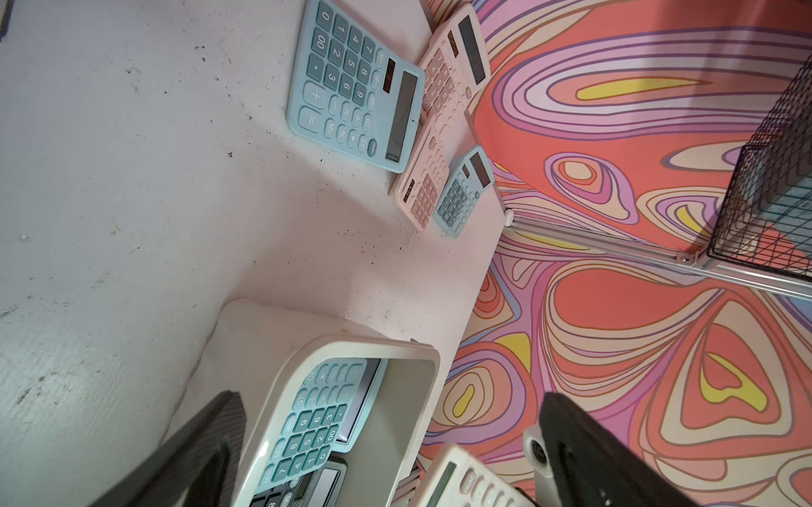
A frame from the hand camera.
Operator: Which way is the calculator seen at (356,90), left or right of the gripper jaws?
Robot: Left.
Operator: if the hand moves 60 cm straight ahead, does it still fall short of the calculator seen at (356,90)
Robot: No.
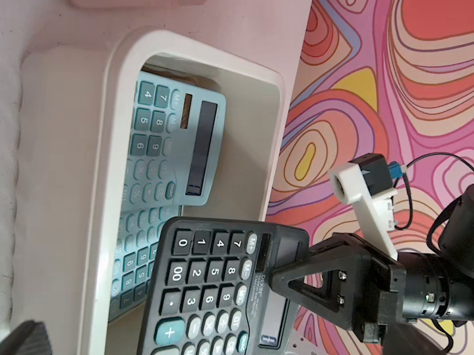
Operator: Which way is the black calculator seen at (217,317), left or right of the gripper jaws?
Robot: Left.
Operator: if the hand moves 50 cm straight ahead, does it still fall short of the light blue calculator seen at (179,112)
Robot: No.
